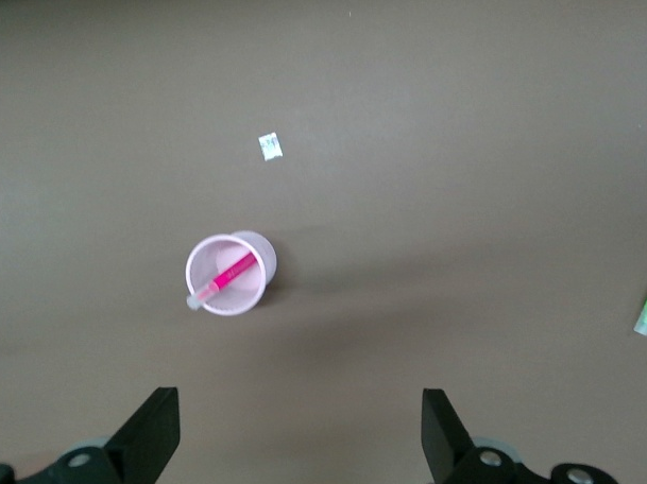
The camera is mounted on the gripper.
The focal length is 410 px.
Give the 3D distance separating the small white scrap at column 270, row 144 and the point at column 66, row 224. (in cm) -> around 29.6 cm
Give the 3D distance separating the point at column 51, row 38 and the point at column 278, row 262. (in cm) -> around 40.3 cm
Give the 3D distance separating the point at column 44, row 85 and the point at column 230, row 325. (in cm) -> around 39.2 cm
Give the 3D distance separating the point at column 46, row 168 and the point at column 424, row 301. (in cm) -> around 53.0 cm
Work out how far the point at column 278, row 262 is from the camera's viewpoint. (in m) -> around 0.546 m
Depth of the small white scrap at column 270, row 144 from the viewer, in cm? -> around 52.5 cm
